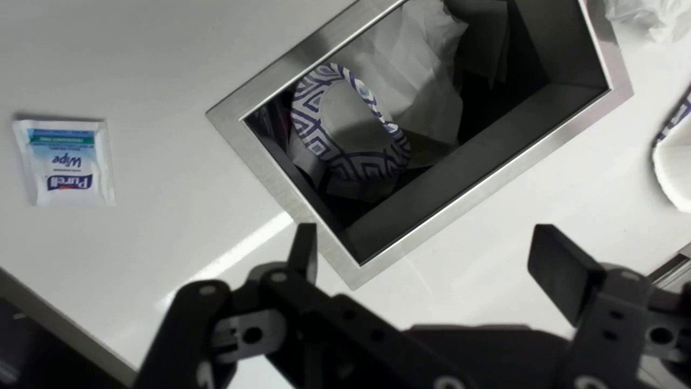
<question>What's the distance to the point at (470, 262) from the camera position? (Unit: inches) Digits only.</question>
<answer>14</answer>
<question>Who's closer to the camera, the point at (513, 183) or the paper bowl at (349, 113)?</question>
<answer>point at (513, 183)</answer>
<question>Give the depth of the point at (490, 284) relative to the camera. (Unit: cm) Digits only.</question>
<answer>37</answer>
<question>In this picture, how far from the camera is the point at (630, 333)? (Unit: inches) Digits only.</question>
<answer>3</answer>
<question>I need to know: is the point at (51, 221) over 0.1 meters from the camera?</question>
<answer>Yes.</answer>
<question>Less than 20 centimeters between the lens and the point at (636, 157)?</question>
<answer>No.</answer>
